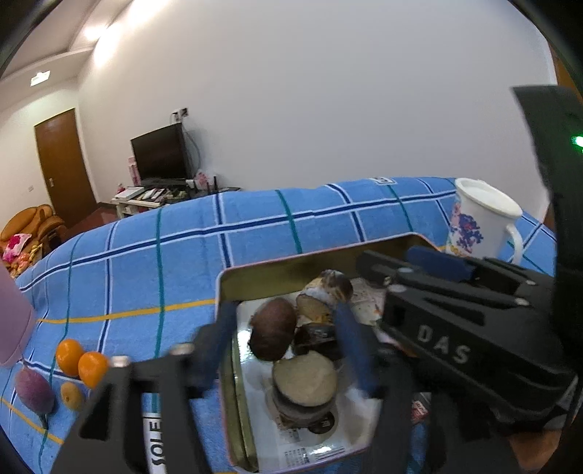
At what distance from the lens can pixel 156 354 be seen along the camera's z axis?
0.510 feet

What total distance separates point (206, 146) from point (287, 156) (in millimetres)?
657

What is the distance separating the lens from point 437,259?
133mm

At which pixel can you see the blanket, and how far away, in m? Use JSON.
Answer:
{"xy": [254, 233], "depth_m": 0.243}

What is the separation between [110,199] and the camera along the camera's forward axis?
2742 millimetres

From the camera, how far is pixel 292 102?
1.042 m

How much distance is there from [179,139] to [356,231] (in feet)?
5.155

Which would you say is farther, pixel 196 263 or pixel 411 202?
pixel 411 202

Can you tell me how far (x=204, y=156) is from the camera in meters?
1.499

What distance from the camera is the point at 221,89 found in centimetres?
114.4

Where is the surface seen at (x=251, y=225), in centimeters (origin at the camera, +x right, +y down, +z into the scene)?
(-3.8, -2.7, 24.6)

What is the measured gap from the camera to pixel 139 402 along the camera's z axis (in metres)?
0.048

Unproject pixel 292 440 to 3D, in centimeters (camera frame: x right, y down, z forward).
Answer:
(0.5, 12.1, 10.3)

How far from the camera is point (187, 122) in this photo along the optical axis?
1390 millimetres

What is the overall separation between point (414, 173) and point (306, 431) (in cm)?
120.0

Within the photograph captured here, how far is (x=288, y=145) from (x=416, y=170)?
734 mm

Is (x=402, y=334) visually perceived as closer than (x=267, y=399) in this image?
Yes
